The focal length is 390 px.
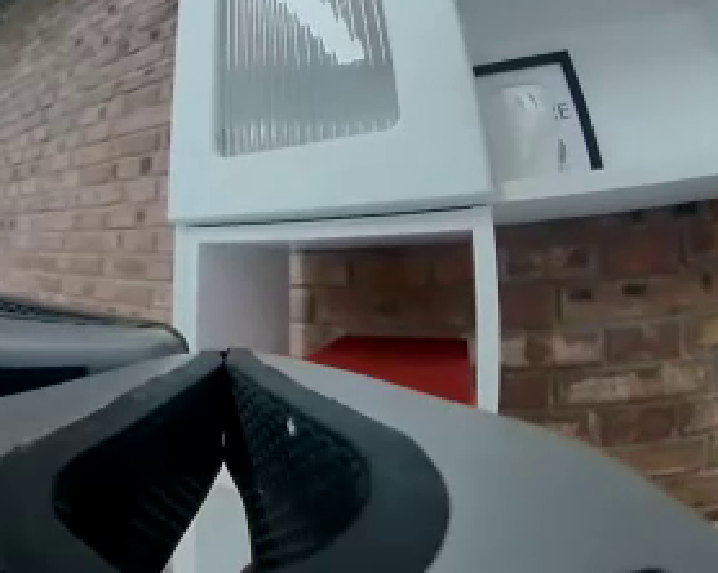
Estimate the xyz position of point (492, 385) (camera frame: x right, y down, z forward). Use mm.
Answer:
(98, 74, 310)

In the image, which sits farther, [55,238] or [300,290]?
[55,238]

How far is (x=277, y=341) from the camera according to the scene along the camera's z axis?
55.8cm

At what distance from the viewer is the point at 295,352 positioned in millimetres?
681

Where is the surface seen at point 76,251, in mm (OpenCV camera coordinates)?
(-718, -51, 840)

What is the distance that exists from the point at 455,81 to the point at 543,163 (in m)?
0.117

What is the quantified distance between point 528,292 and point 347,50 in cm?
42.2

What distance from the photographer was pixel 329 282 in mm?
657

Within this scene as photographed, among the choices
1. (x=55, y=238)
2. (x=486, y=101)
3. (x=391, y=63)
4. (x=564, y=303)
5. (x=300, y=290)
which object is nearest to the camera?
(x=391, y=63)

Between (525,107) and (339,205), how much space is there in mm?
182

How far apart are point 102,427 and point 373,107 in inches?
11.91

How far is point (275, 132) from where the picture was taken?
0.332 m

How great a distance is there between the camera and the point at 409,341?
0.541 metres

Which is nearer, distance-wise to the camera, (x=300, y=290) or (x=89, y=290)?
(x=300, y=290)

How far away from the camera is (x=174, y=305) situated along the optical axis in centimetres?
38.1

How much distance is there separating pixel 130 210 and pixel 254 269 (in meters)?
0.504

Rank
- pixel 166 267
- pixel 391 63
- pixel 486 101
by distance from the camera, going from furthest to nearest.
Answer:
pixel 166 267 > pixel 486 101 > pixel 391 63

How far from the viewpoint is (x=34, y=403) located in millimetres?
61

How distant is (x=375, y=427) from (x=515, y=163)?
1.078 feet

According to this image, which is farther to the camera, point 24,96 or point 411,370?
point 24,96

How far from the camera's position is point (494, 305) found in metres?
0.306

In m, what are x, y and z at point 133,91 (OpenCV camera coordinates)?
(-0.541, -0.466, 0.759)

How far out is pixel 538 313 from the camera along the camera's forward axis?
578mm
